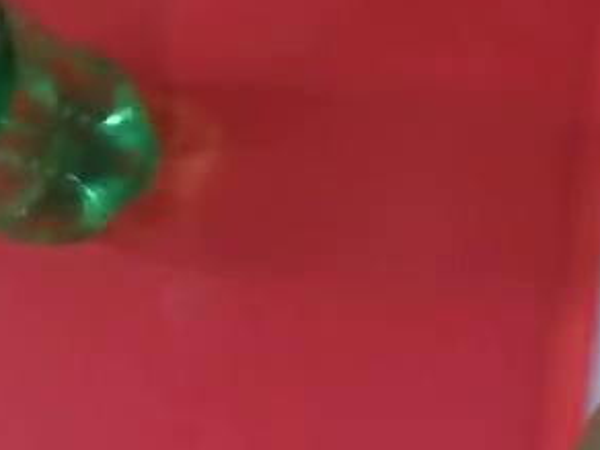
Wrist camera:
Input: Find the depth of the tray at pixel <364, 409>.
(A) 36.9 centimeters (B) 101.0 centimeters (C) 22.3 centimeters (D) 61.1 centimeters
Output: A
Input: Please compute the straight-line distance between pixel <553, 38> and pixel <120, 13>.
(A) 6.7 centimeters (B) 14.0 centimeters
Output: B
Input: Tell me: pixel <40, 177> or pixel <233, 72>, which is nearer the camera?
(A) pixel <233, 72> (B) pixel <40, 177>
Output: B
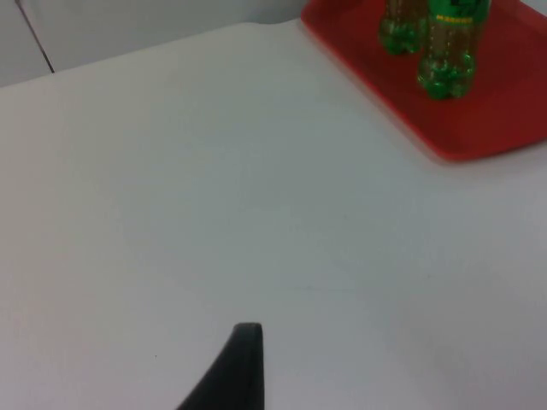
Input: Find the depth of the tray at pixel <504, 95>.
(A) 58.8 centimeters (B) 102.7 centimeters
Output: A
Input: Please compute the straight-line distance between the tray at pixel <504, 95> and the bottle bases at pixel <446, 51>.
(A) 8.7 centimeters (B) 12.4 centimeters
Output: A
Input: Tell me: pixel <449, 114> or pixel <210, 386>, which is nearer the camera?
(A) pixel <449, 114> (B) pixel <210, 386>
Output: B
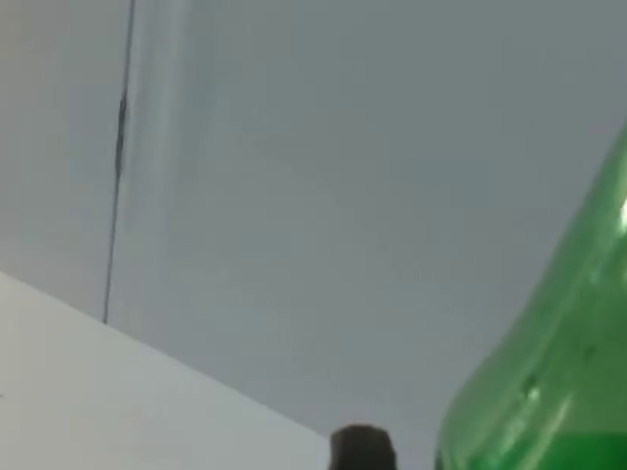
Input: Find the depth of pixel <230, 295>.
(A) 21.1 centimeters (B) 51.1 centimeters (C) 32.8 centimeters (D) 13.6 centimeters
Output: B
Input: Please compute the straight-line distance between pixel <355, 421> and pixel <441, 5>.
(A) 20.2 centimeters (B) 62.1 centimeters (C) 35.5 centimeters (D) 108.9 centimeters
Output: A
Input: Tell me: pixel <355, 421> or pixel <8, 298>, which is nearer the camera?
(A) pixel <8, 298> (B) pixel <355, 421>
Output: B
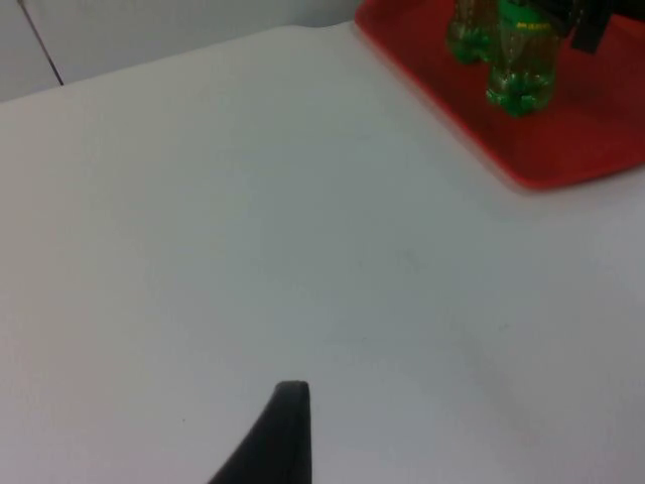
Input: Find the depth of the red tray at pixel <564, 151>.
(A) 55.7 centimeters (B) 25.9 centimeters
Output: A
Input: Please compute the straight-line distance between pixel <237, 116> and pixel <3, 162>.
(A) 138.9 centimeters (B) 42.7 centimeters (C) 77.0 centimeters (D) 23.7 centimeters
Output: D
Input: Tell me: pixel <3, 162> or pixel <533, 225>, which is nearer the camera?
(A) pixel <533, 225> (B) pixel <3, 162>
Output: A
